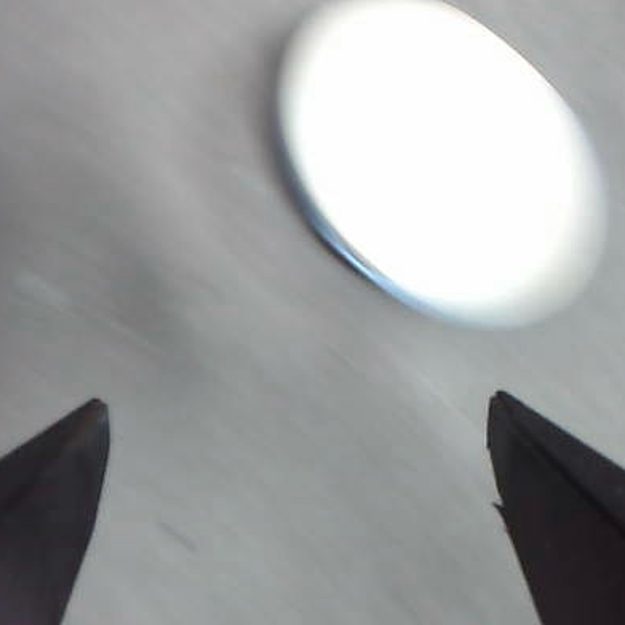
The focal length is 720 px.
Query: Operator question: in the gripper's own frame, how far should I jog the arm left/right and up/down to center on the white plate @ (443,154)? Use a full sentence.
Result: To line the gripper up with the white plate @ (443,154) in its own frame, it should move 8.9 cm to the right and 3.8 cm down.
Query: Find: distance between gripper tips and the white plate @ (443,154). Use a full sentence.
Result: The straight-line distance between the gripper tips and the white plate is 35.9 cm.
